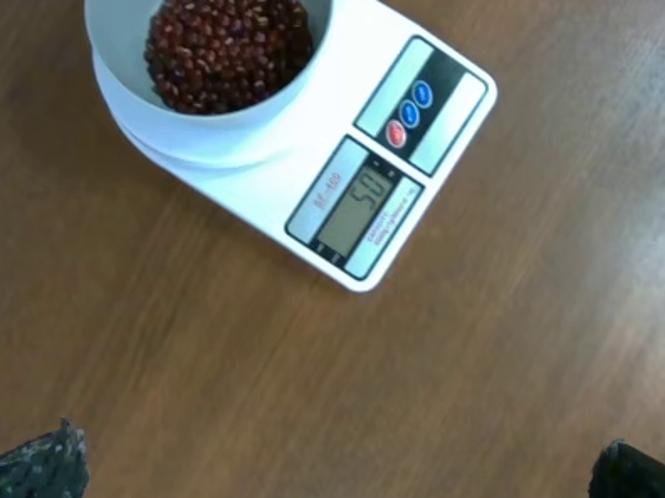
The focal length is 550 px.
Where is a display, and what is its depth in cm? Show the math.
Pixel: (363, 200)
Opposite edges: (331, 247), (380, 173)
Apparent size = √((380 - 331)² + (247 - 173)²) = 89 px
Physical size ≈ 5.2 cm
Depth = focal length · physical size / apparent size = 550 · 5.2 / 89 = 32.1 cm
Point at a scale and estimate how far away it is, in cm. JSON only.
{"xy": [355, 155], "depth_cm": 31.6}
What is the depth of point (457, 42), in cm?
34.4
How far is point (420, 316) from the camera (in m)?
0.326
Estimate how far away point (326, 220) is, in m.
0.313
